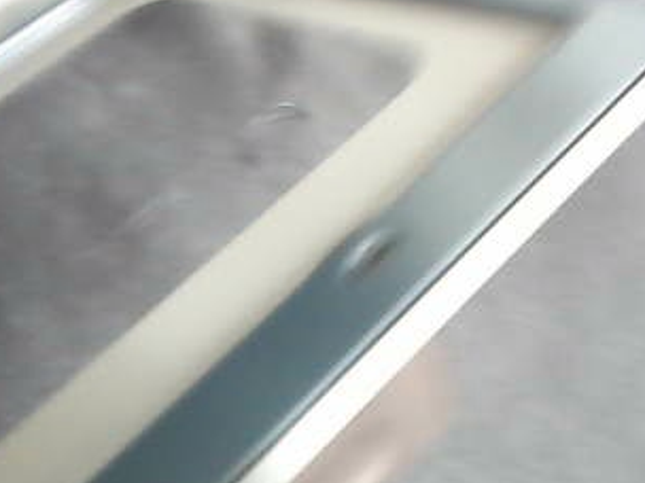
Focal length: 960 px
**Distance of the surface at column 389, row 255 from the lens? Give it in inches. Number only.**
5.4

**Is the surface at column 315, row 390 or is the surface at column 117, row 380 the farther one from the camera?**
surface at column 117, row 380

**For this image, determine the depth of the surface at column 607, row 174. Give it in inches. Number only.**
13.9

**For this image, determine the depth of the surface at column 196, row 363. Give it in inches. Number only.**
5.5

